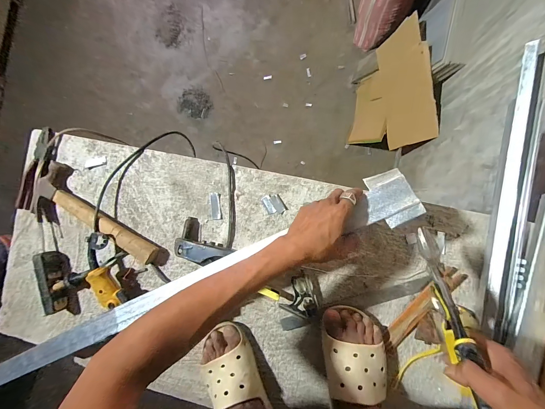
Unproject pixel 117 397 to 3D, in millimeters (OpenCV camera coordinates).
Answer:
(-145, 180, 232)

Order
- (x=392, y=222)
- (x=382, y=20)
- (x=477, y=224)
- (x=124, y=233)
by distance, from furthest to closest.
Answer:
(x=382, y=20), (x=124, y=233), (x=477, y=224), (x=392, y=222)

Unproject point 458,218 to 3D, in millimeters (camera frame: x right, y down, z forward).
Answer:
(349, 26, 466)

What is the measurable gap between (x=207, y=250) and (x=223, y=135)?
1268mm

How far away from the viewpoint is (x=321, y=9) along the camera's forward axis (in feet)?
5.212

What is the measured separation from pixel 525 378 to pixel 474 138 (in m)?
0.815

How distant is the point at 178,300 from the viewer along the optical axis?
0.923ft

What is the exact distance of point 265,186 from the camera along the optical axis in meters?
0.516

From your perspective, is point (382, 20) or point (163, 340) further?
point (382, 20)

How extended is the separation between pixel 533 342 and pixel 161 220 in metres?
0.716

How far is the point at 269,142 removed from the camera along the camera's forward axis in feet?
5.359

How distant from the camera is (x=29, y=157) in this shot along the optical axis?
579 mm

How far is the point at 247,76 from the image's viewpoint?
1.629m

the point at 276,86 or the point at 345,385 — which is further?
the point at 276,86

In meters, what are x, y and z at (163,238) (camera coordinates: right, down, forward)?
(-0.237, 0.074, 0.543)

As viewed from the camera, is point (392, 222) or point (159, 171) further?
point (159, 171)

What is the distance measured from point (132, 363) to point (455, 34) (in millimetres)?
1439

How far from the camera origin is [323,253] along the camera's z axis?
33.7 cm

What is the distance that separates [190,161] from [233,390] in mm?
450

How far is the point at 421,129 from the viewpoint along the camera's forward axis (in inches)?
44.79

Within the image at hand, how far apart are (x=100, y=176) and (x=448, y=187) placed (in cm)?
108.2

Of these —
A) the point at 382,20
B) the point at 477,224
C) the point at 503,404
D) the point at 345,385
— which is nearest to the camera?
the point at 503,404

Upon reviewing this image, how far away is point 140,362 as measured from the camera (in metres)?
0.247
